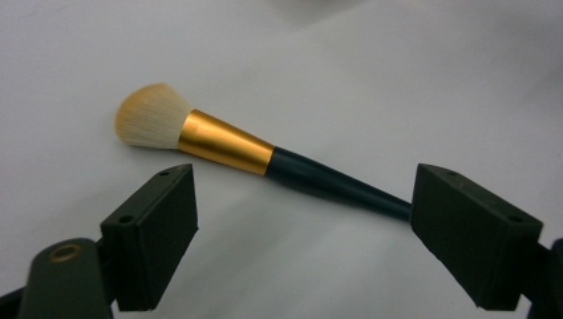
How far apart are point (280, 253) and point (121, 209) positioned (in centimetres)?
9.1

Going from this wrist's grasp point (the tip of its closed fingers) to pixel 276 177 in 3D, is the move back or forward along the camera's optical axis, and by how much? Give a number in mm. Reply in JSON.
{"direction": "forward", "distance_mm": 39}

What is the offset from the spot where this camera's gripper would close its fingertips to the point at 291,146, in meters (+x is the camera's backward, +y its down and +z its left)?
(-0.058, -0.015, 0.004)

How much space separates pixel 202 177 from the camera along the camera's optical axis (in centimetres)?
15.4

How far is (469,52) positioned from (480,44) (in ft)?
0.061

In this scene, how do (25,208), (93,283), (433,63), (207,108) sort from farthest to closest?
1. (433,63)
2. (207,108)
3. (25,208)
4. (93,283)

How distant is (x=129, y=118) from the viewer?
144 millimetres

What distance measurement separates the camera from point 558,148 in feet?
0.691

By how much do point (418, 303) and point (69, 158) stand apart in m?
0.192

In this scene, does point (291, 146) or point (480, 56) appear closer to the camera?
point (291, 146)

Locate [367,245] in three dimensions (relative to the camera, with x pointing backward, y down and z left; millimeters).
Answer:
(-154, 46, -46)

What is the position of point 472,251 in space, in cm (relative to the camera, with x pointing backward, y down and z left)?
(-7.3, 2.3, -4.8)

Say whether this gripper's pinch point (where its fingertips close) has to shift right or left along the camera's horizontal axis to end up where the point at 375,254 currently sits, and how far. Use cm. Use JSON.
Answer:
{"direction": "right", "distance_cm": 4.0}

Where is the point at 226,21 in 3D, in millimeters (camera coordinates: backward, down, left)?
(-205, -98, 40)

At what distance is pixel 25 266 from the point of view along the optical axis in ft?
0.402

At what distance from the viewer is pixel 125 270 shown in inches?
2.59

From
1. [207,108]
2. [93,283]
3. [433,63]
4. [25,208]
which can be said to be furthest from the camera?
[433,63]

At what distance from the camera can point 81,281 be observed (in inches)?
2.02

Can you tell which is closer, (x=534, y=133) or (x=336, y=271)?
(x=336, y=271)

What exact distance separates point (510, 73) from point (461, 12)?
0.239 ft

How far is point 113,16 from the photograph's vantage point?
0.620ft

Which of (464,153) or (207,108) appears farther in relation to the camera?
(464,153)

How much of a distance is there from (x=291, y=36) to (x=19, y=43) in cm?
16.8

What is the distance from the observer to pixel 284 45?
205 mm

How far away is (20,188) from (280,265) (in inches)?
5.07

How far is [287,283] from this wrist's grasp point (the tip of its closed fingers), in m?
0.058

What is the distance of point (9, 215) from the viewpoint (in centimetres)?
12.9
